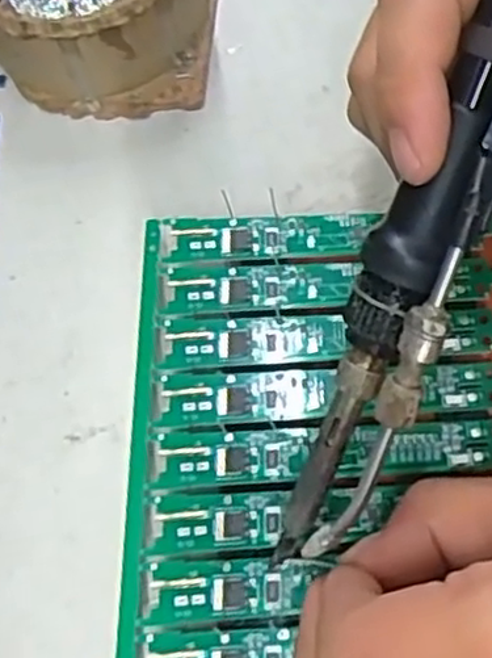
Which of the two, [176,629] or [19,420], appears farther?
[19,420]

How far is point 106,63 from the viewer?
11.15 inches

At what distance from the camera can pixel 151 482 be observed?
0.250 m

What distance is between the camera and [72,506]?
26.6 centimetres

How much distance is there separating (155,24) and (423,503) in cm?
17.5

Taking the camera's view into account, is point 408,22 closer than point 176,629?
Yes

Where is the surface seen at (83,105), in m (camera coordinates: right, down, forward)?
(-0.059, -0.082, 0.301)

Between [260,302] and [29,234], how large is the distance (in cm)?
8.7

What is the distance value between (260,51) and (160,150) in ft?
0.179

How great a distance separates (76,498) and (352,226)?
11.6 centimetres

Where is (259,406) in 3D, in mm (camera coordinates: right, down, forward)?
(5, 22, 253)

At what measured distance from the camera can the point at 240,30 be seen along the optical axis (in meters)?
0.307

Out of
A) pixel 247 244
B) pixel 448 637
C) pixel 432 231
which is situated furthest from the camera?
pixel 247 244

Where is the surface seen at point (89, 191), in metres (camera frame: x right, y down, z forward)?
(-0.054, -0.049, 0.294)

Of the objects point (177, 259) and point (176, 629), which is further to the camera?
point (177, 259)

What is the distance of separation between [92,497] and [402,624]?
121 mm

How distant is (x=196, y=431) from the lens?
0.253 meters

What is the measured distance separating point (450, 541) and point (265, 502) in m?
0.058

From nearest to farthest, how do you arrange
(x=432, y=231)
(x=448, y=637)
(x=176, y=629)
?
(x=448, y=637), (x=432, y=231), (x=176, y=629)

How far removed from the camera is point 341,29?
0.986 feet

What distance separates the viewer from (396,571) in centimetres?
21.2

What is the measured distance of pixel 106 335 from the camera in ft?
0.918

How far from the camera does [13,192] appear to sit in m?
0.296
